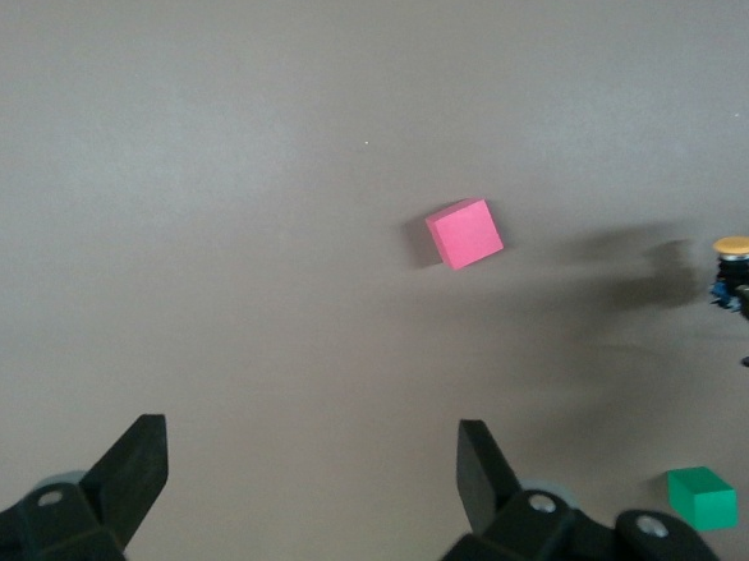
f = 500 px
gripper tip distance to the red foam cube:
41.0 cm
